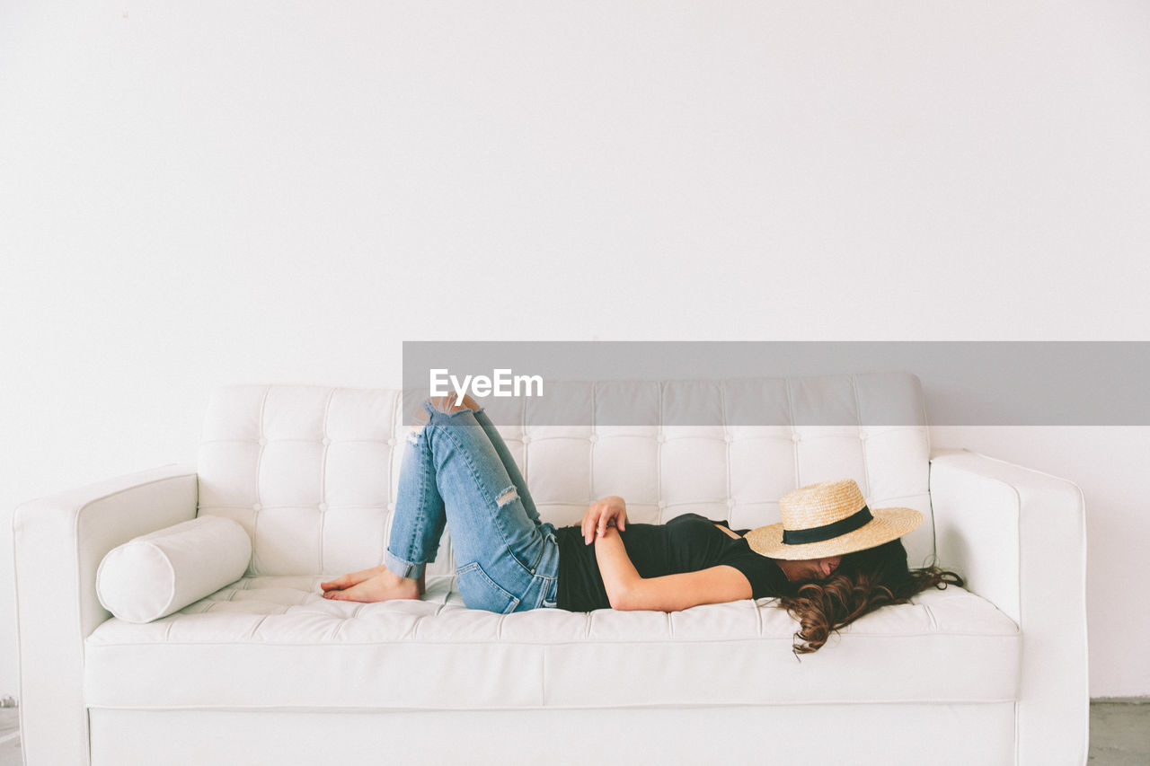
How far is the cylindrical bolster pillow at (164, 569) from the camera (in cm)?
144.7
